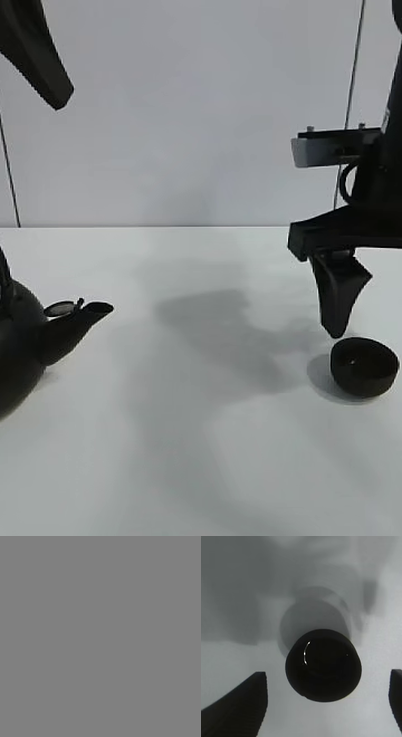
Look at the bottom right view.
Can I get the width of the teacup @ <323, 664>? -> roughly 5.6 cm
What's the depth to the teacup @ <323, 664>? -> Its depth is about 17.4 cm.
